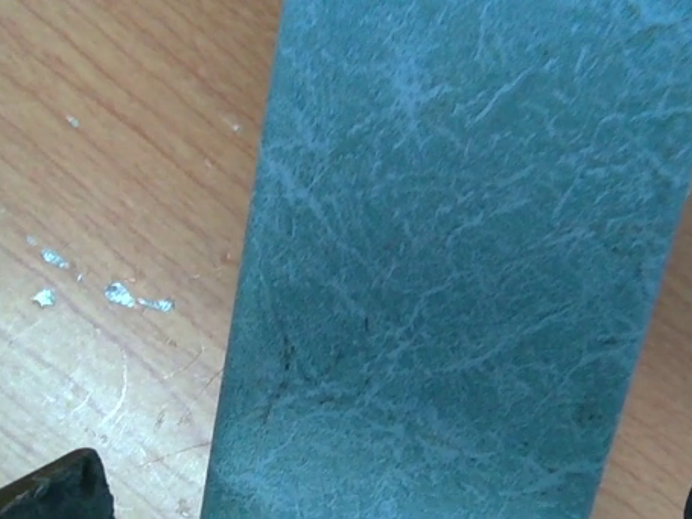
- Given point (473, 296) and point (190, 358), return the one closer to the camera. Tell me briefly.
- Point (473, 296).
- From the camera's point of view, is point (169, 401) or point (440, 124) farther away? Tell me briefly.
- Point (169, 401) is the farther one.
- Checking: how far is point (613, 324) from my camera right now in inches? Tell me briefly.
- 3.5 inches.
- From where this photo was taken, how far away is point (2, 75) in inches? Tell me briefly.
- It's roughly 5.0 inches from the lens.
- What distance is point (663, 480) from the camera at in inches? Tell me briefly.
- Point (663, 480) sits about 5.0 inches away.
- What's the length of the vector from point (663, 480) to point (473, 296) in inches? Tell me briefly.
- Estimated: 3.1 inches.
